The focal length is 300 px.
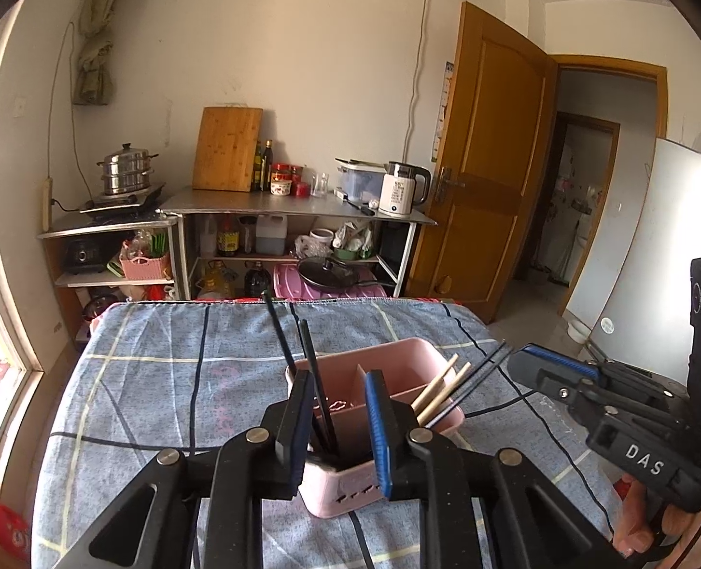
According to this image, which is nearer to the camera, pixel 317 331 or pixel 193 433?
pixel 193 433

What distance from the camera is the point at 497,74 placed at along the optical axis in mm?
1112

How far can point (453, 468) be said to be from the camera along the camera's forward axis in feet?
0.20

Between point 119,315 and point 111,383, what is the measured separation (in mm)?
174

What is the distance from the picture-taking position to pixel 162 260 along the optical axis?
103.5 centimetres

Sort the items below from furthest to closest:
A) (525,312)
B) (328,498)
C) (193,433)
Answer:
(525,312)
(193,433)
(328,498)

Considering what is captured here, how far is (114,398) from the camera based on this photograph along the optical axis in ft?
0.92

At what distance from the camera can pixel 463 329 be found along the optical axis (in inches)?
22.89

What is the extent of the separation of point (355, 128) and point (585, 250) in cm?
234.2

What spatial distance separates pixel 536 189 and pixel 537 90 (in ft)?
2.11

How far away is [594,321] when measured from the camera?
2.02 m

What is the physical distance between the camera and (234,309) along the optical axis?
510 mm

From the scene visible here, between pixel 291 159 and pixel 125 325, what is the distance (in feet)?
4.15

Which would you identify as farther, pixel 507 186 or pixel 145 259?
pixel 507 186

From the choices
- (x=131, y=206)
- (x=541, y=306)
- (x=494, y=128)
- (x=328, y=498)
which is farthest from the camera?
(x=541, y=306)

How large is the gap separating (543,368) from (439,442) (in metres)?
0.10

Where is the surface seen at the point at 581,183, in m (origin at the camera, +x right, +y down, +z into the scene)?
(2.912, -1.318, 2.743)

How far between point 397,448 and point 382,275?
5.116 feet

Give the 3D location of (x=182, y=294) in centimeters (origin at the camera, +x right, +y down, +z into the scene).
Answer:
(-73.3, 3.7, 115.4)

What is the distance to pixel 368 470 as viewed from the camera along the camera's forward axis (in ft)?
0.66

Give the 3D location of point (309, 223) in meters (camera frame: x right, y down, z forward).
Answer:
(-0.226, -0.341, 1.612)

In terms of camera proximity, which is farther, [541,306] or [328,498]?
[541,306]

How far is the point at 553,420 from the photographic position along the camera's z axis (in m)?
0.37
